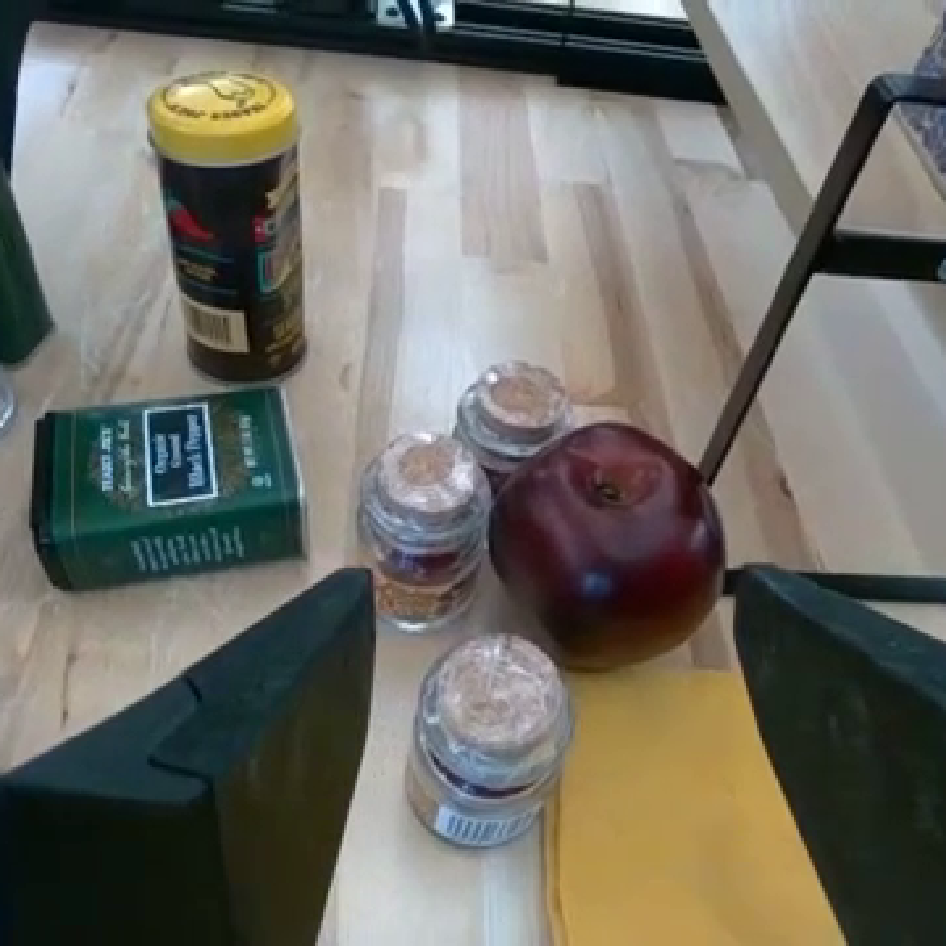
To keep a tool well away from the yellow-lidded jar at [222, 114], on which side of the red apple should it wait, left or right in the image?
=> right
Copying the photo's arrangement of the yellow-lidded jar and the red apple onto a shelf, which side would the yellow-lidded jar occupy, right or left?
=> left
Working up from the photo's lower edge, would the red apple be met sooner than the yellow-lidded jar?
=> yes
To find the green tin at [169, 495] in a copy of this photo rotated 180 degrees, should you look on the left or right?
=> right
